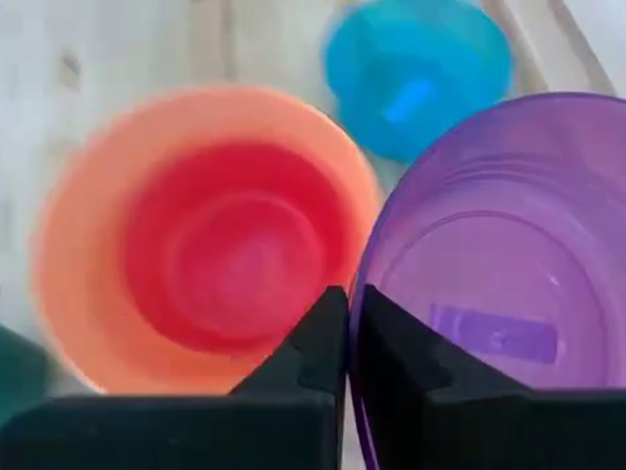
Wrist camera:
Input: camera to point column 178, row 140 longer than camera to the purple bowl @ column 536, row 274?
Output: yes
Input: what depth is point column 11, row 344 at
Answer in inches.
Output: 8.6
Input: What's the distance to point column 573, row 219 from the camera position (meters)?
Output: 0.137
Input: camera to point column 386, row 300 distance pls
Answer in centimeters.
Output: 9.3
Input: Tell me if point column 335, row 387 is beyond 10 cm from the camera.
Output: no
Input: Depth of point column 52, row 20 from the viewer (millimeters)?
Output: 349
